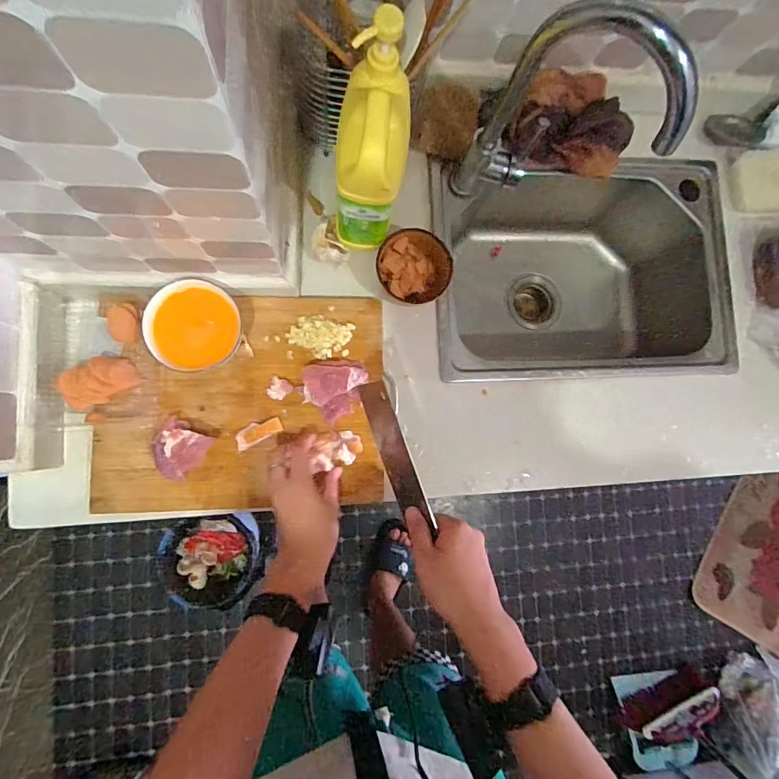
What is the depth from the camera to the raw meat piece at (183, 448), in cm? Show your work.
Edges: (195, 424), (162, 475)
Actual span across the view: about 7.6 cm
Span in pixels = sqrt((195 - 162)^2 + (475 - 424)^2) = 61 px
Focal length: about 440 px
Distance from the camera = focal length * actual span / span in pixels = 440 * 7.6 / 61 = 54.8 cm
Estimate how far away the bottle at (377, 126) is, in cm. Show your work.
Edges: (388, 4), (360, 248)
Actual span across the view: about 27.8 cm
Span in pixels = sqrt((388 - 360)^2 + (248 - 4)^2) = 246 px
Distance from the camera = focal length * actual span / span in pixels = 440 * 27.8 / 246 = 49.7 cm
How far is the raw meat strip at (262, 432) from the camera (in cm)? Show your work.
Edges: (236, 443), (280, 420)
Actual span across the view: about 6.5 cm
Span in pixels = sqrt((280 - 236)^2 + (443 - 420)^2) = 50 px
Distance from the camera = focal length * actual span / span in pixels = 440 * 6.5 / 50 = 57.2 cm
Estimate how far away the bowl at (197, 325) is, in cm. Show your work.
Edges: (140, 325), (241, 325)
Actual span across the view: about 12.6 cm
Span in pixels = 241 - 140 = 101 px
Distance from the camera = focal length * actual span / span in pixels = 440 * 12.6 / 101 = 54.9 cm
